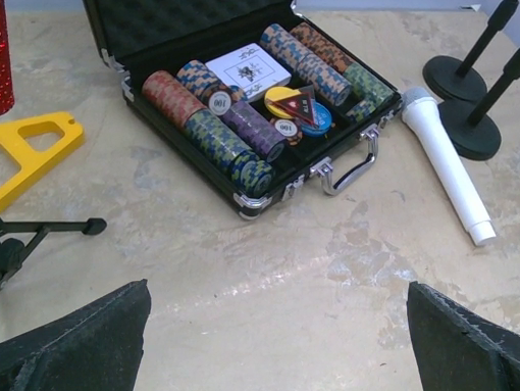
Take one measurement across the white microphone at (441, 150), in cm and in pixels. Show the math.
Physical size ≈ 22.7 cm
Opposite edges: (407, 89), (492, 239)
Apparent size = √((492 − 407)² + (239 − 89)²) = 172 px
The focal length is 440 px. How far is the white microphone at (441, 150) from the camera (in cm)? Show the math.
Distance = focal length × physical size ÷ apparent size = 440 × 22.7 ÷ 172 = 58.1 cm
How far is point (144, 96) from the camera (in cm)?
46.4
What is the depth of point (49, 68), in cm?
48.7
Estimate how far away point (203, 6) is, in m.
0.524
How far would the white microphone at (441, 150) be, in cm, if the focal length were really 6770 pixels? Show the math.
Distance = focal length × physical size ÷ apparent size = 6770 × 22.7 ÷ 172 = 893.5 cm
